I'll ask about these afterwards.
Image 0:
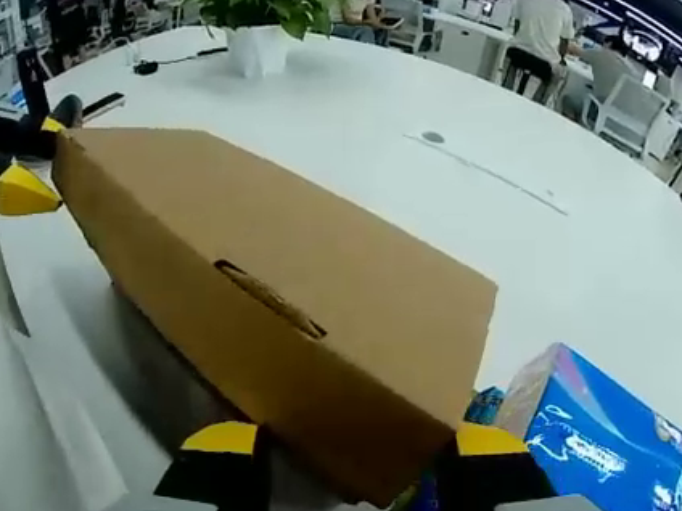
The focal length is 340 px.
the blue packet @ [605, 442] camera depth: 10.2 centimeters.
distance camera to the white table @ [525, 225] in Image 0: 39.7 centimeters.
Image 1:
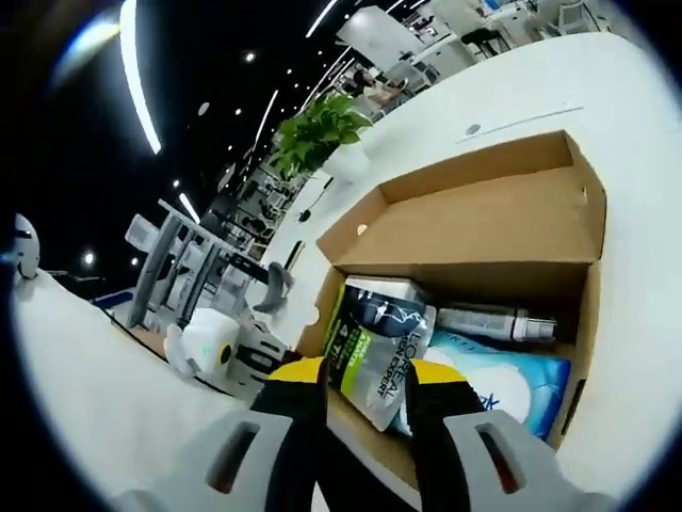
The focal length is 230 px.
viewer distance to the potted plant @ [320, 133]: 60.6 centimeters.
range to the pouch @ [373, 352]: 20.1 centimeters.
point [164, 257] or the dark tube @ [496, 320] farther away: Point [164, 257].
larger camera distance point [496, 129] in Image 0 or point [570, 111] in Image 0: Point [570, 111] in Image 0.
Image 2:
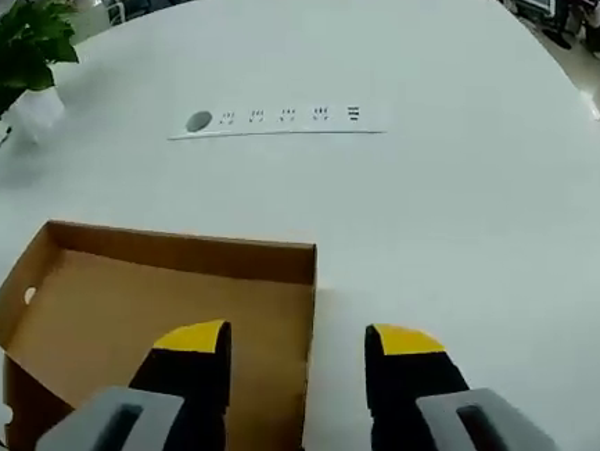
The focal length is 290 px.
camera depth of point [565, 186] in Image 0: 49.1 centimeters.
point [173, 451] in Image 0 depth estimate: 19.1 centimeters.
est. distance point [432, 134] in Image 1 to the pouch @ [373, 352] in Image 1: 52.3 centimeters.
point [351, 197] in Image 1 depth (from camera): 68.1 centimeters.
